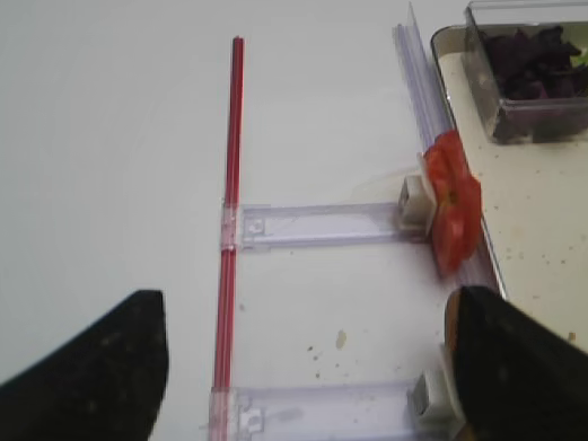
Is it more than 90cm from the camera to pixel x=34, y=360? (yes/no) no
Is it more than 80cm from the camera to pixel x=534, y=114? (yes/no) no
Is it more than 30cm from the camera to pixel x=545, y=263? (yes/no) yes
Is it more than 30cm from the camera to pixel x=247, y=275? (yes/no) yes
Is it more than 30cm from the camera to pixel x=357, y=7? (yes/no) yes
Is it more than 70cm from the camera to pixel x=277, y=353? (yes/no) no
